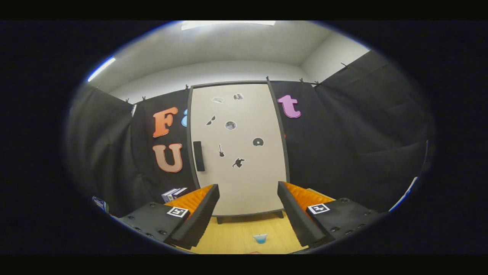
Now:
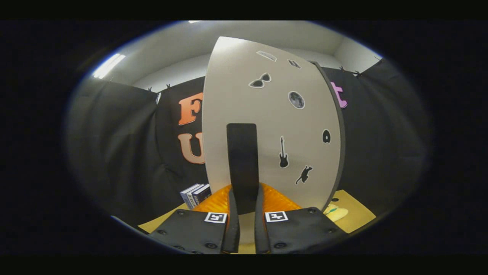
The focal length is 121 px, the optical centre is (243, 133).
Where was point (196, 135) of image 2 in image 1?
[170, 146]
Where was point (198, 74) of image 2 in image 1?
[171, 89]
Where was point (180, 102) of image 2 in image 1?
[155, 115]
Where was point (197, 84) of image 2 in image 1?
[170, 99]
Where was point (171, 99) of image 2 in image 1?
[146, 112]
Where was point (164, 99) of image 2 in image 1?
[139, 111]
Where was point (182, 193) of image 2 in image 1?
[163, 195]
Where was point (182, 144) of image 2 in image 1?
[157, 155]
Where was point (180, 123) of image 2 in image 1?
[154, 135]
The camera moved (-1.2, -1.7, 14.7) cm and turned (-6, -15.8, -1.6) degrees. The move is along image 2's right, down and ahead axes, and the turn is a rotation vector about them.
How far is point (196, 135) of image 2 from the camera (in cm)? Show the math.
Same point in image 1: (170, 146)
Lens distortion: too large to triangulate
Depth ≈ 82.9 cm
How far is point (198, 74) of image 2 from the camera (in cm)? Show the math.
Same point in image 1: (171, 89)
Lens distortion: too large to triangulate
Depth ≈ 192.7 cm
